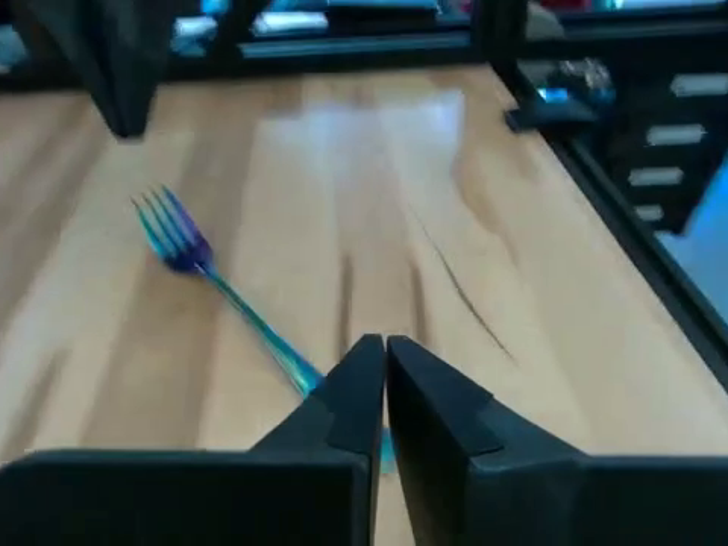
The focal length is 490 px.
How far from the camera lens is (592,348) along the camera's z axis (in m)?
0.19

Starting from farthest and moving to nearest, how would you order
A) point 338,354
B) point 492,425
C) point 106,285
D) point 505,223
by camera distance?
point 505,223 > point 106,285 > point 338,354 > point 492,425

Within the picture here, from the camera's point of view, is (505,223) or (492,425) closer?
(492,425)

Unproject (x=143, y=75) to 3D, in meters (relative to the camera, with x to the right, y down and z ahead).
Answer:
(-0.097, -0.087, 0.209)

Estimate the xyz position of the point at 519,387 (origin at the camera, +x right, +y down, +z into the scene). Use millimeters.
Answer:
(55, 41, 178)

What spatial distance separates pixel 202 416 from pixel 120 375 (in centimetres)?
4.0

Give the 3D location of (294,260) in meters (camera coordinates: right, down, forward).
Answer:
(-0.033, -0.006, 0.232)

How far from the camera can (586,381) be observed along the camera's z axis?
0.589 ft

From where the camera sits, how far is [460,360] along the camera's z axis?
0.19 m

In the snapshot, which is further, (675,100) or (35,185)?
(675,100)

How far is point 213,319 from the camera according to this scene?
0.20 meters

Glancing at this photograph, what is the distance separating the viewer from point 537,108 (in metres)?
0.33

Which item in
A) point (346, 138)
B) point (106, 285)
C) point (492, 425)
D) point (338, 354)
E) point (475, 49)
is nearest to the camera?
point (492, 425)

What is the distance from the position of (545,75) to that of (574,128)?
0.11 m

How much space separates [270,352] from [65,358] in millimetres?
83

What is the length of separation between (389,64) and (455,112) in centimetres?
9.5

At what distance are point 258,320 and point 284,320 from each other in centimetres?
1.1

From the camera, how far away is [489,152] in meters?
0.31

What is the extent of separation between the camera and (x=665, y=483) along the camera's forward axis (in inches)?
1.39

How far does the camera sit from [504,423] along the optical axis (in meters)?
0.07

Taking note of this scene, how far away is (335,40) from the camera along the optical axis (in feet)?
1.36

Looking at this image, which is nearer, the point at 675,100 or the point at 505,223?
the point at 505,223

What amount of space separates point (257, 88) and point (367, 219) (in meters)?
0.20
